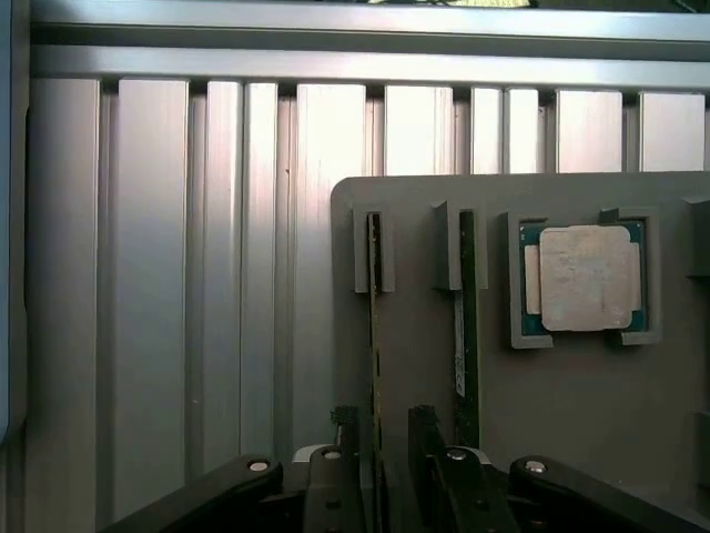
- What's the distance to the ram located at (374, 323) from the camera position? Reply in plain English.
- That's 171 mm.
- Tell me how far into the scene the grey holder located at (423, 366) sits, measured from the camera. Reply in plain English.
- I'd say 189 mm.
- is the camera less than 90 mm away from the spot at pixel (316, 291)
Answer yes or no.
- No
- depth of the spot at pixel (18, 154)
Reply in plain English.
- 171 mm from the camera.
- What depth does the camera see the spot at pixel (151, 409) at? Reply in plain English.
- Estimated at 193 mm.
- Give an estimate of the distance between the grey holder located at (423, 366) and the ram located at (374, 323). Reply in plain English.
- It comes to 35 mm.
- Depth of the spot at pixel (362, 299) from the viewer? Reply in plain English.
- Maybe 191 mm.
